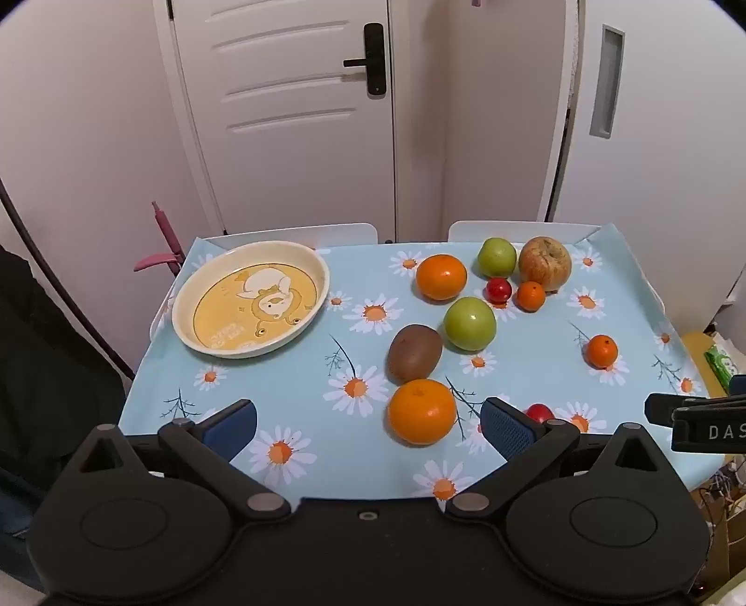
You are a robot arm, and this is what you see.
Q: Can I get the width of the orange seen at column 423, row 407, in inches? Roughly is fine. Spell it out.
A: two inches
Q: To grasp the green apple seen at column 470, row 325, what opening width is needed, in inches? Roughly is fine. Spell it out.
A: two inches
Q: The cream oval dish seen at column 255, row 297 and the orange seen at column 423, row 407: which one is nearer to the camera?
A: the orange
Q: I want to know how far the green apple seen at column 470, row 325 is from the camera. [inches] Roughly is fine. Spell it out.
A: thirteen inches
